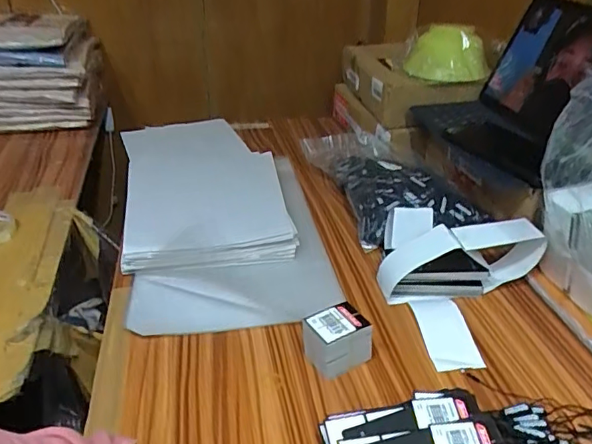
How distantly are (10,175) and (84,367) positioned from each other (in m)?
0.51

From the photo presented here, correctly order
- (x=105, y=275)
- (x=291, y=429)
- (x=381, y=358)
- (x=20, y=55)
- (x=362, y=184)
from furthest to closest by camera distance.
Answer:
1. (x=20, y=55)
2. (x=105, y=275)
3. (x=362, y=184)
4. (x=381, y=358)
5. (x=291, y=429)

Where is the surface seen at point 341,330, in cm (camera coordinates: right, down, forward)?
(4.1, 9.7, 47.1)

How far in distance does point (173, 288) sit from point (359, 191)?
285 mm

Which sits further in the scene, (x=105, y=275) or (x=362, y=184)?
(x=105, y=275)

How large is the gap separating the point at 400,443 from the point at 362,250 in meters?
0.30

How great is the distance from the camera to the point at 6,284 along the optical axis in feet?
1.97

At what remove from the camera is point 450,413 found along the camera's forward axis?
417mm

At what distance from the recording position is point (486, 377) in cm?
49.2

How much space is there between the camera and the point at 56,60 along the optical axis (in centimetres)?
91.0

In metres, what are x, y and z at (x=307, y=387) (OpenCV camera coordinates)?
(0.011, 0.151, 0.481)

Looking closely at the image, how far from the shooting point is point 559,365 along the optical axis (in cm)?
51.5

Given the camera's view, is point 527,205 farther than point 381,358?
Yes

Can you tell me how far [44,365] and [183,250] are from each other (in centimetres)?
19.9

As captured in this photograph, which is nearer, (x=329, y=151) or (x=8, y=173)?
(x=329, y=151)

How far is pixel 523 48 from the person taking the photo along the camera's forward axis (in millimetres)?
776

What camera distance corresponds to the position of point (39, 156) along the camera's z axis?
95.3cm

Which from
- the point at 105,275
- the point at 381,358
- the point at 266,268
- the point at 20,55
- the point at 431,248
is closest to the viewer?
the point at 381,358

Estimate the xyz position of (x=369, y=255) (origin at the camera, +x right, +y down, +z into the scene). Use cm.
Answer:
(9.3, 4.2, 66.4)

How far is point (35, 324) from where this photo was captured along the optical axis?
21.22 inches

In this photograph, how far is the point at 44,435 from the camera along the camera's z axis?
29.9cm

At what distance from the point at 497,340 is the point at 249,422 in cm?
26.5

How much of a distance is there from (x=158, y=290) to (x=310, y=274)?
176 millimetres
